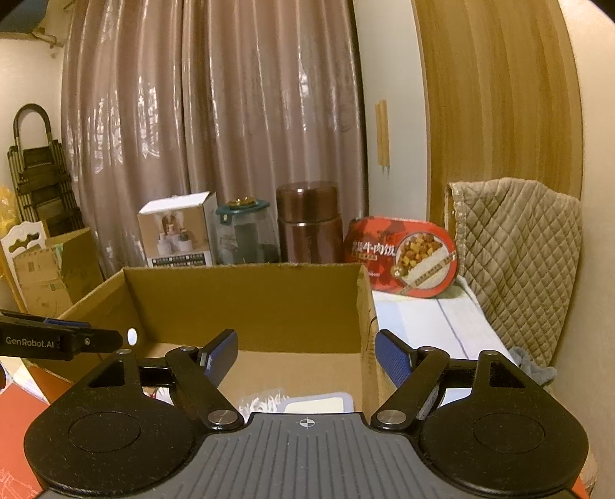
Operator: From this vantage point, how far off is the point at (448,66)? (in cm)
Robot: The distance between the lens and the point at (448,66) is 43.0 cm.
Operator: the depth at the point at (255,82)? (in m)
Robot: The point at (255,82) has a depth from the camera of 1.170 m.
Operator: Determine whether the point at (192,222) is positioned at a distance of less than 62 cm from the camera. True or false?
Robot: True
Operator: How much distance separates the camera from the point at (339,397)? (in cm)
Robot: The camera sees the point at (339,397) at a depth of 29.7 cm.
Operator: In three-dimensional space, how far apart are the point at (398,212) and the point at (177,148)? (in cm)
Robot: The actual distance between the point at (398,212) and the point at (177,148) is close to 113.7 cm.
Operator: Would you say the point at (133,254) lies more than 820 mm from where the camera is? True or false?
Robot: True
